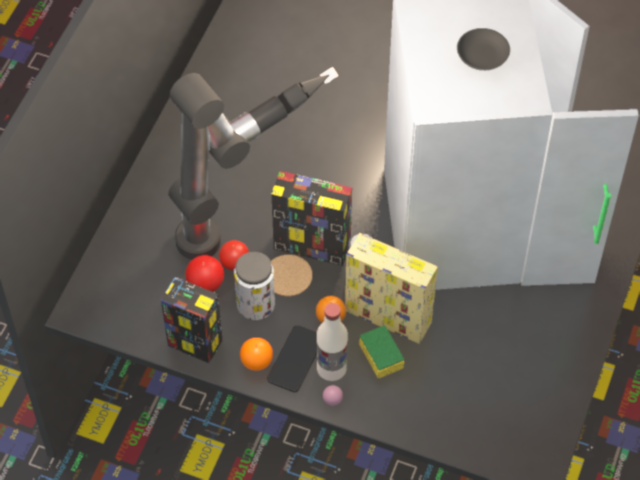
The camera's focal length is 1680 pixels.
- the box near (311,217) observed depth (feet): 11.2
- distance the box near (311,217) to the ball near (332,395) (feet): 1.2
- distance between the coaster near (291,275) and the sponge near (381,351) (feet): 0.9
